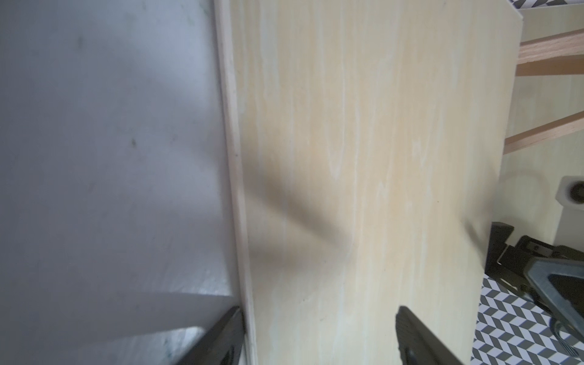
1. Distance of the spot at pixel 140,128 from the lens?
67 mm
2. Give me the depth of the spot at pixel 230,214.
95 mm
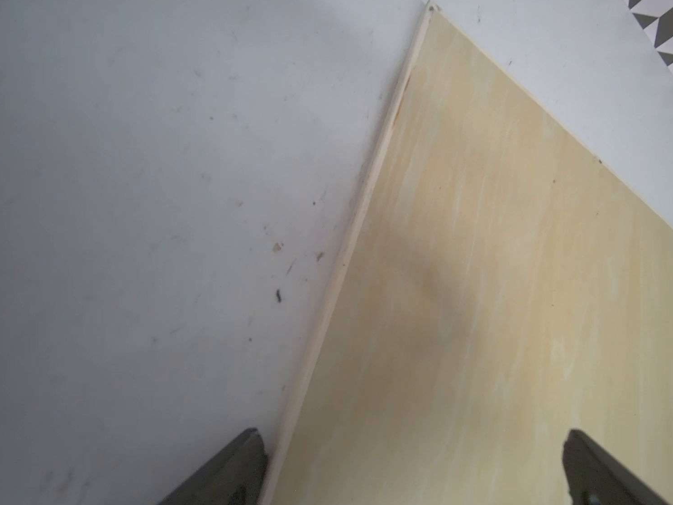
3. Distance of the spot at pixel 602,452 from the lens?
65 mm
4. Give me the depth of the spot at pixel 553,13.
215 mm
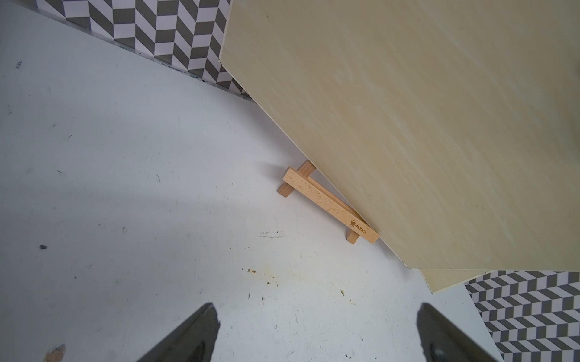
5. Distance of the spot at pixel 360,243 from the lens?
407 mm
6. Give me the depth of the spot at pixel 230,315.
221 mm
